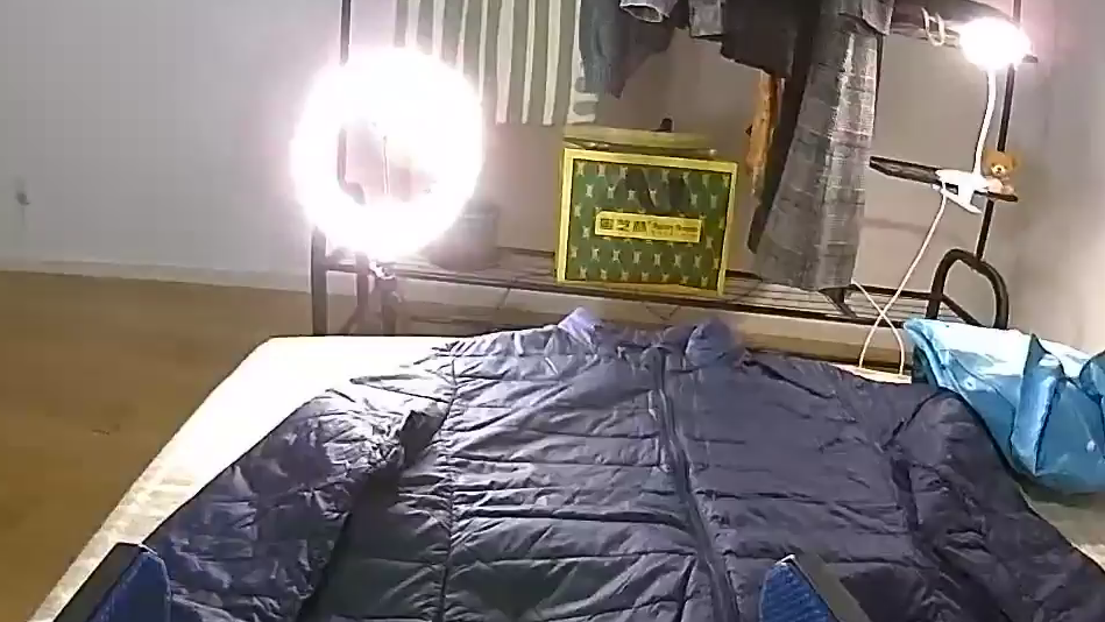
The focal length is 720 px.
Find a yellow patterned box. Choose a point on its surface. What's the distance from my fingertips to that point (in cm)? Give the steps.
Where the fingertips would meet: at (461, 543), depth ~ 13.1 cm
Yellow patterned box: at (639, 217), depth ~ 133.6 cm
Forward = object depth - fingertip depth = 133.6 - 13.1 = 120.5 cm
Right of the fingertips ~ 33.9 cm
Down from the fingertips ~ -30.0 cm
Straight-line distance = sqrt(forward**2 + right**2 + down**2) = sqrt(120.5**2 + 33.9**2 + (-30.0)**2) = 128.7 cm
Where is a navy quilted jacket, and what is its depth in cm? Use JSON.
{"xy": [484, 574], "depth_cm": 50.6}
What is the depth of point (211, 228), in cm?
188.3
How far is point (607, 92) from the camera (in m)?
1.122
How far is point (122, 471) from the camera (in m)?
1.228
